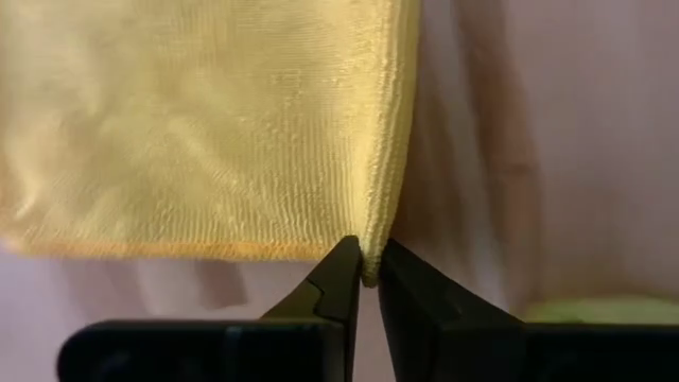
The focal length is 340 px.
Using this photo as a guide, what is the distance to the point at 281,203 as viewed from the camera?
0.115 metres

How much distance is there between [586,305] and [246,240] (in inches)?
4.52

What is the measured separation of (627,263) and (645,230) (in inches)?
0.45

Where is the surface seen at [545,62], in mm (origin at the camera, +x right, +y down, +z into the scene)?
(61, -39, 102)

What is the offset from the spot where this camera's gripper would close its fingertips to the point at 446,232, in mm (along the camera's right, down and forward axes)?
(25, -6, 5)

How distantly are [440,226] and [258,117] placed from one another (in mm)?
71

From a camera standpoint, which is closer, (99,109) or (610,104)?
(610,104)

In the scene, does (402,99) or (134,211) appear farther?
(134,211)

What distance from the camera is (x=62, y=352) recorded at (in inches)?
1.34

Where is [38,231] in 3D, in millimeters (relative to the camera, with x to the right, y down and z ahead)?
(-118, 15, 132)

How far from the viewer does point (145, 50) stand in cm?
11.6

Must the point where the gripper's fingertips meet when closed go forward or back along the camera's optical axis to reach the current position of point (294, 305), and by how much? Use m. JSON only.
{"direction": "back", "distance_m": 0.047}

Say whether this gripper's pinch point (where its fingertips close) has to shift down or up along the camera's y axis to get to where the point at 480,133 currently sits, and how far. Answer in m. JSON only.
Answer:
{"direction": "up", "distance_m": 0.038}

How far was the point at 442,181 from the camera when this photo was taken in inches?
4.41

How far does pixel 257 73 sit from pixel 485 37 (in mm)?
72

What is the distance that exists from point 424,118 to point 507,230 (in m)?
0.045

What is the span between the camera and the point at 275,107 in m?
0.112

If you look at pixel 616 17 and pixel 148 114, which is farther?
pixel 148 114

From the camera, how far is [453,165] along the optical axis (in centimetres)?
11.1

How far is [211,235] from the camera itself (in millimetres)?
121

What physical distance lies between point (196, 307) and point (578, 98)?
0.151m

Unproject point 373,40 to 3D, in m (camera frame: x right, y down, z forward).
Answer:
(0.010, -0.046, 0.103)

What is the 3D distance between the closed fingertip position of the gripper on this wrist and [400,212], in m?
0.017

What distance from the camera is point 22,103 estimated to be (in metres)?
0.127

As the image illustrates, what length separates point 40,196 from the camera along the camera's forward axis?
0.130 metres
